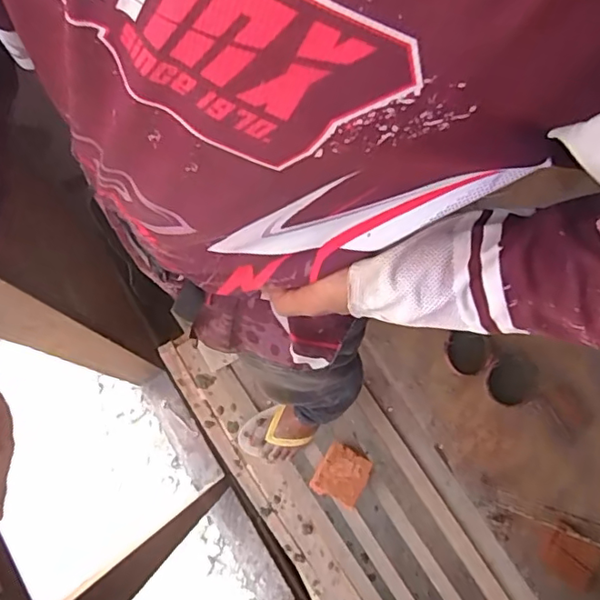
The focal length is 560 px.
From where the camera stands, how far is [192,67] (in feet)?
0.689

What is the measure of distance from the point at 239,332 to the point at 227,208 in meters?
0.249

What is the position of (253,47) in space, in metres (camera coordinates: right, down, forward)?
(-0.016, -0.086, 0.190)

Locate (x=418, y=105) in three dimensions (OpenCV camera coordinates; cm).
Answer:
(4.3, -7.0, 20.1)

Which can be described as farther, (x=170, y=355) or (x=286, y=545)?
(x=286, y=545)

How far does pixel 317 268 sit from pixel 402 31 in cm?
21.6

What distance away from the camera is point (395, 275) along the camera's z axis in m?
0.361

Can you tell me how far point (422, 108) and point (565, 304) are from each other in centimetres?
18.4

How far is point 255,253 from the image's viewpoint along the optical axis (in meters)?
0.381

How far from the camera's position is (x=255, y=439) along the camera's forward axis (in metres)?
1.320

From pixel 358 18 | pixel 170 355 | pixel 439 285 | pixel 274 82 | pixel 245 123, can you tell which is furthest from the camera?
pixel 170 355

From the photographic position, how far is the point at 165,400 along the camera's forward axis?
2.675 m

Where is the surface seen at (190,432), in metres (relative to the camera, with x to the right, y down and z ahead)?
(-0.515, 0.621, 2.630)

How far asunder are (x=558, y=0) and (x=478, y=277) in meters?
0.197

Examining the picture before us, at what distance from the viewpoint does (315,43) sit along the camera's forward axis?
0.603 feet

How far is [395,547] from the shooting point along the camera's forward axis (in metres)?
1.325

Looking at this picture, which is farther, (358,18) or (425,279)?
(425,279)

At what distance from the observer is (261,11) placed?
0.581ft

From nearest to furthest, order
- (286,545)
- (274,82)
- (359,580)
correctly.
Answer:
(274,82) → (359,580) → (286,545)

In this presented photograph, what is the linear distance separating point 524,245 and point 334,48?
0.201m

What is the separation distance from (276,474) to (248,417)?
0.500 feet

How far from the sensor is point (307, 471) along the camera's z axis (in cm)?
133.4

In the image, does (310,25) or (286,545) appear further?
(286,545)
